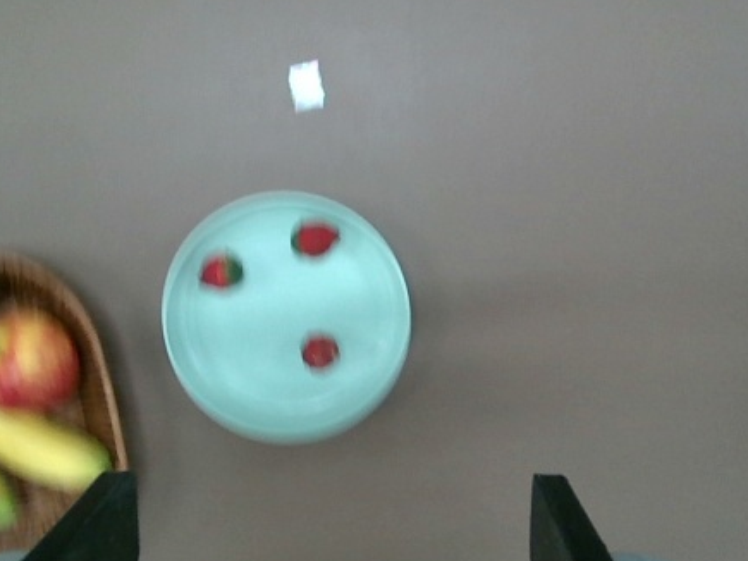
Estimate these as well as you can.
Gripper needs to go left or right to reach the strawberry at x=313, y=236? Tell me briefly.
Should be left.
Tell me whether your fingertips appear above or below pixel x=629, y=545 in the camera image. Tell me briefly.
In the camera image, the fingertips are above pixel x=629, y=545.
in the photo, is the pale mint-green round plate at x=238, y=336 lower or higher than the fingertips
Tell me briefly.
In the photo, the pale mint-green round plate at x=238, y=336 appears higher than the fingertips.
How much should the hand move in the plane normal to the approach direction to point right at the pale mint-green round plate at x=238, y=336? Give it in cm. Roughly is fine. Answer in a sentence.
The gripper should go 11 cm left and 6 cm down.
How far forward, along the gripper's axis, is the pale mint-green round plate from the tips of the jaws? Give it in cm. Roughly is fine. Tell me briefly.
39 cm ahead.
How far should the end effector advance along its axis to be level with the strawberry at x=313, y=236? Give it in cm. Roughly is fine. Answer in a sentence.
The strawberry at x=313, y=236 is 38 cm ahead.
